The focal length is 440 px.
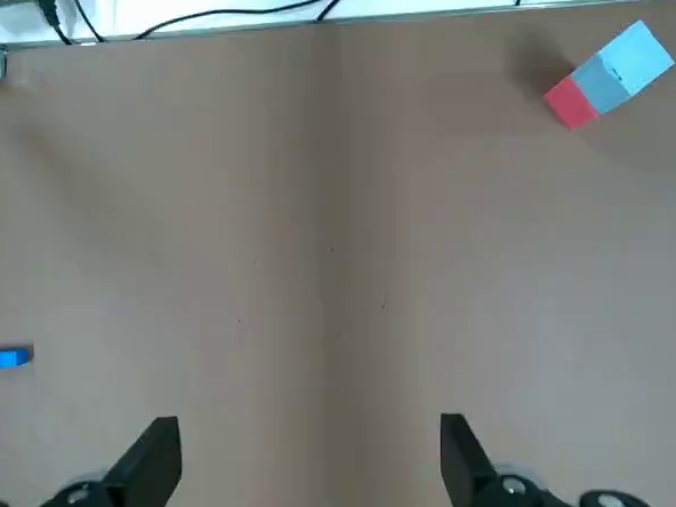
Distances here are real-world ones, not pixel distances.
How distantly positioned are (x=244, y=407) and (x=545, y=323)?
1.329 ft

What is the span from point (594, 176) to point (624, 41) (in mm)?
165

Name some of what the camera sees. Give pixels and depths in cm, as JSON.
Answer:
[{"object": "cubes", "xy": [1, 356], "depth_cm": 56.2}]

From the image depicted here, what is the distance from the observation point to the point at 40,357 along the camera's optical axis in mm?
585

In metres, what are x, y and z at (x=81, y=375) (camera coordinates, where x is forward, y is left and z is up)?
(0.586, 0.344, -0.163)

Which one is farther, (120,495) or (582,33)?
(582,33)

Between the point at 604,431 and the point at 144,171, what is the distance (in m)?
0.686

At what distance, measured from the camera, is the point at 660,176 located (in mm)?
566

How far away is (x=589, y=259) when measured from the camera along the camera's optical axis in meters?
0.567

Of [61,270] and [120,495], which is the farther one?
[61,270]

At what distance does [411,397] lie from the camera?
1.867 feet

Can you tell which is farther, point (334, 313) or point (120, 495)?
point (334, 313)

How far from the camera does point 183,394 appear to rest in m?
0.581

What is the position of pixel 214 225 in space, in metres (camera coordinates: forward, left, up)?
(0.574, 0.161, 0.036)

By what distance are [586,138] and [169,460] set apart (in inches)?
23.97

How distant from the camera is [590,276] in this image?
1.859ft

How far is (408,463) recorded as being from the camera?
1.865 ft

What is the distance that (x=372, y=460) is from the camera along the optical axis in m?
0.569
